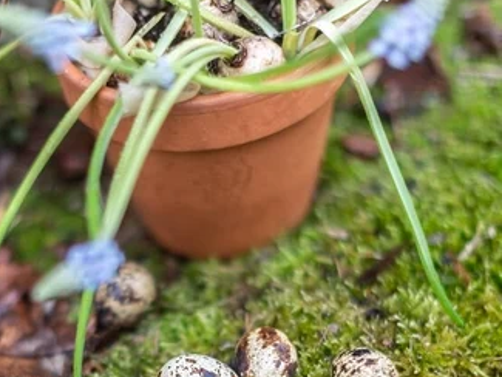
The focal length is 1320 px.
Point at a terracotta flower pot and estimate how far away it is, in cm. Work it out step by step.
Position in the image: (224, 166)
Edges: (110, 163), (320, 163)
Apparent size = 320 - 110 = 210 px
Actual size: about 9.2 cm
Depth = focal length * actual size / apparent size = 1320 * 9.2 / 210 = 57.8 cm
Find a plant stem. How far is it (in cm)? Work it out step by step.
Position in the image: (394, 170)
Edges: (326, 19), (459, 325)
Apparent size = sqrt((459 - 326)^2 + (325 - 19)^2) = 334 px
Actual size: about 12.6 cm
Depth = focal length * actual size / apparent size = 1320 * 12.6 / 334 = 49.8 cm
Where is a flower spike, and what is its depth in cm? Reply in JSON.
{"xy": [416, 22], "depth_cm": 43.9}
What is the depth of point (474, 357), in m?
0.56
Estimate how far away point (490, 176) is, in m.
0.63
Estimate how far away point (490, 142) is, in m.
0.66
